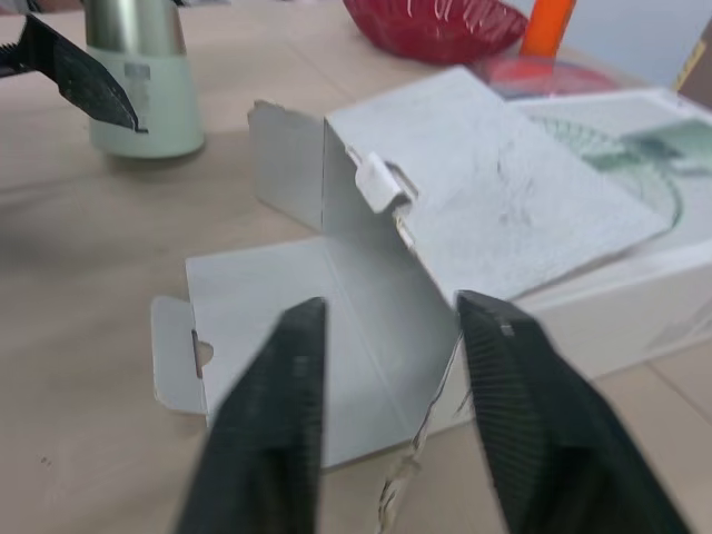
Point x=277, y=56 is at a depth of 52.6 cm.
Point x=553, y=203 is at a depth of 16.5 cm.
Point x=630, y=184 is at a depth of 21.0 cm.
Point x=599, y=239 is at a depth of 15.1 cm.
